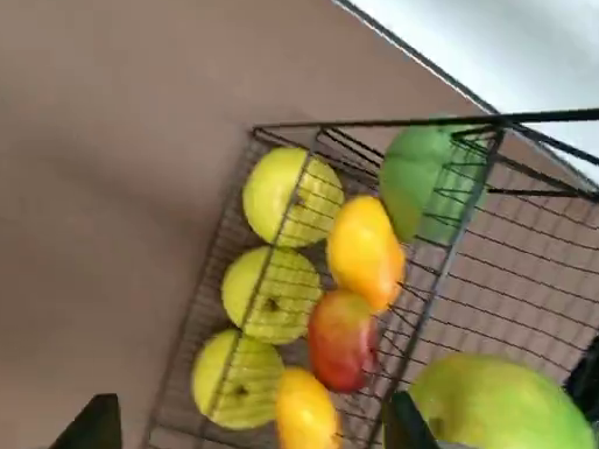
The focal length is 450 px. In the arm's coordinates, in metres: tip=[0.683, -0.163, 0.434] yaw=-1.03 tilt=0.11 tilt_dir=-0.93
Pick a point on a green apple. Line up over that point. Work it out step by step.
Green apple: pixel (311, 205)
Going straight down, the gripper lands at: (237, 245)
Error right in the picture ≈ 0.077 m
Error up in the picture ≈ 0.053 m
Picture right, in the arm's axes = (cos(yaw), sin(yaw)) = (cos(-1.03), sin(-1.03)) = (0.515, -0.857)
Picture up, in the arm's axes = (-sin(yaw), cos(yaw)) = (0.857, 0.515)
Move = error right × picture right + error up × picture up = 0.077 × (0.515, -0.857) + 0.053 × (0.857, 0.515) = (0.085, -0.039) m
Goal = tip + move = (0.683, -0.163) + (0.085, -0.039) = (0.768, -0.202) m
Distance to move = √(0.085² + (-0.039)²) = 0.094 m
Lined up before moving (within 0.02 m)? 0.094 ≥ 0.02, so no
